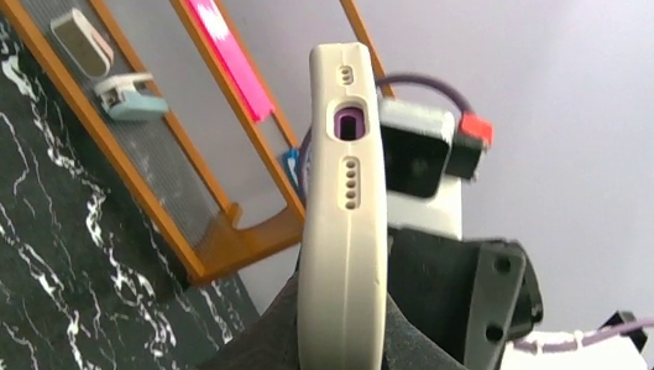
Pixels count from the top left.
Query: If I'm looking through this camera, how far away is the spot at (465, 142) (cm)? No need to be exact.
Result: 25
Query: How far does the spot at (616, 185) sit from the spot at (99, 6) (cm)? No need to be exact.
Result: 69
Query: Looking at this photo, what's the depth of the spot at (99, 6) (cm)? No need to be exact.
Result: 65
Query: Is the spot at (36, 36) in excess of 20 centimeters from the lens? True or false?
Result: true
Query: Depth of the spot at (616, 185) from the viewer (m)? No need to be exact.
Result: 0.71
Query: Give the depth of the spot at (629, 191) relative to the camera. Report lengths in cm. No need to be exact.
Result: 71
